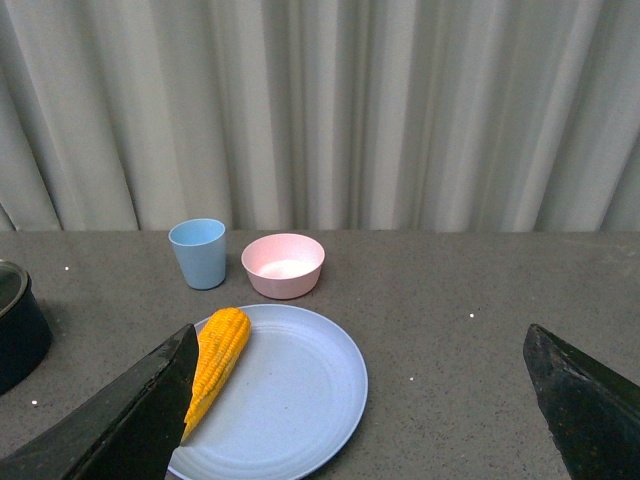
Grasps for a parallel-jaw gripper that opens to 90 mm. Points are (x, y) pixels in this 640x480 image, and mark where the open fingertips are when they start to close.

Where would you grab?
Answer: [[167, 254], [232, 242]]

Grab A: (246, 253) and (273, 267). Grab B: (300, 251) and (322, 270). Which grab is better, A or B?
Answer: A

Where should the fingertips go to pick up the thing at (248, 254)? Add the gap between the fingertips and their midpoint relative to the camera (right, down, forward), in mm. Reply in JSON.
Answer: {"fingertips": [[292, 266], [329, 254]], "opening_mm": 66, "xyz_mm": [-14, 24, 615]}

